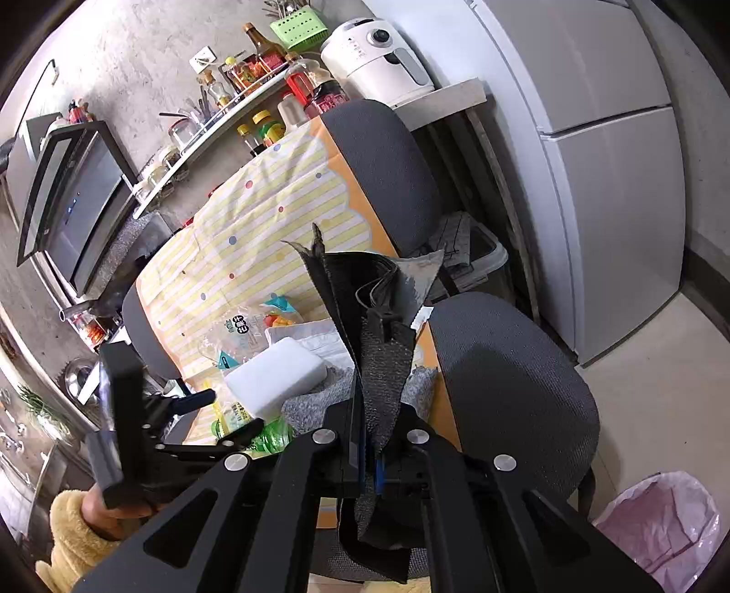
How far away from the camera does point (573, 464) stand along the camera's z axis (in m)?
0.15

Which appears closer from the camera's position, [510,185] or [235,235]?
[235,235]

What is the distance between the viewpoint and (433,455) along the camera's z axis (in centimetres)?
7.1

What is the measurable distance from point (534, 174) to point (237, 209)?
1.843 ft

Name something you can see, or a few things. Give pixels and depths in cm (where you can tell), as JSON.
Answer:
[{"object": "air fryer", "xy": [379, 59]}, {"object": "yellow fuzzy sleeve", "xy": [73, 543]}, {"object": "dark grey fabric scrap", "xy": [383, 380], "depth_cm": 9.1}, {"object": "fridge", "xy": [607, 183]}, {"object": "pink bag", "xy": [662, 525]}]

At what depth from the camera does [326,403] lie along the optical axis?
0.27 meters

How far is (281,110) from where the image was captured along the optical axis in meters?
0.63

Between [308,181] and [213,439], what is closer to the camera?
[308,181]

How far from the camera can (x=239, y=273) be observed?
17.38 inches

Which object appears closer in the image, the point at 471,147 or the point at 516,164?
the point at 516,164

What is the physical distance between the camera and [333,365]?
0.34m

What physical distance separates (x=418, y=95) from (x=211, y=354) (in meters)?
0.67

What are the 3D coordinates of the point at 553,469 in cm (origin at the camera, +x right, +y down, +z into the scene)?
(14.9, 12.7, 16.2)

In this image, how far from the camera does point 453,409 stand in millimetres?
265

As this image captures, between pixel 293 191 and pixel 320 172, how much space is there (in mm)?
53

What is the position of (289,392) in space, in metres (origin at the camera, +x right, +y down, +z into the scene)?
(-0.082, 0.085, 0.279)

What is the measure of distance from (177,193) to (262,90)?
0.53m

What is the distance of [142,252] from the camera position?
3.039 ft
